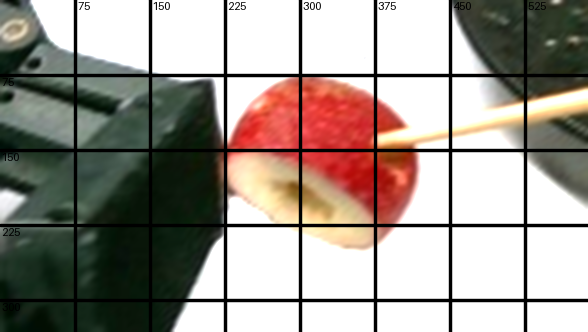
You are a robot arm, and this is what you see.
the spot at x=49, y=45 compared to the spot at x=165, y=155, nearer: The spot at x=165, y=155
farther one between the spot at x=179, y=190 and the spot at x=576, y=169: The spot at x=576, y=169
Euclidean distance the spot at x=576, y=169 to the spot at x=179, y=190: 0.11 m
